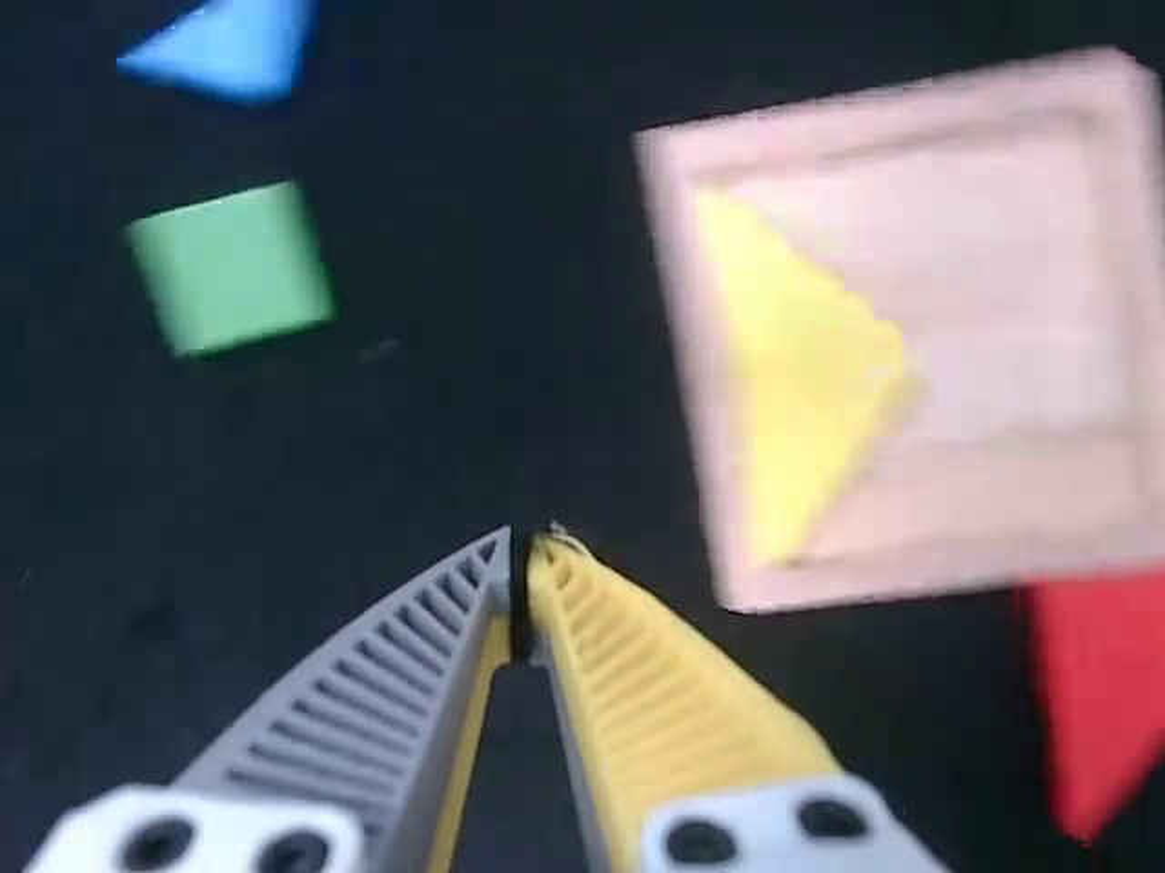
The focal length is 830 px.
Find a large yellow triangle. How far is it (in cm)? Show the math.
Pixel: (820, 368)
Endpoints: (732, 378), (904, 352)
Apparent size = √((904 - 732)² + (378 - 352)²) = 174 px
Real size ≈ 4.3 cm
Depth = focal length × real size / apparent size = 830 × 4.3 / 174 = 20.5 cm
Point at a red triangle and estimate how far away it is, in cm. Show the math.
Pixel: (1098, 628)
Endpoints: (1097, 579), (1112, 815)
Apparent size = √((1112 - 1097)² + (815 - 579)²) = 236 px
Real size ≈ 6.5 cm
Depth = focal length × real size / apparent size = 830 × 6.5 / 236 = 22.9 cm
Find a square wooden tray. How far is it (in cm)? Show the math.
Pixel: (985, 204)
Endpoints: (892, 90), (980, 584)
Apparent size = √((980 - 892)² + (584 - 90)²) = 502 px
Real size ≈ 12.6 cm
Depth = focal length × real size / apparent size = 830 × 12.6 / 502 = 20.8 cm
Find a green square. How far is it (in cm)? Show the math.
Pixel: (232, 271)
Endpoints: (151, 292), (314, 248)
Apparent size = √((314 - 151)² + (292 - 248)²) = 169 px
Real size ≈ 4.3 cm
Depth = focal length × real size / apparent size = 830 × 4.3 / 169 = 21.1 cm
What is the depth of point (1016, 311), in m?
0.207
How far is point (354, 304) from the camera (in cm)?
21.4
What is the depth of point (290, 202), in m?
0.213
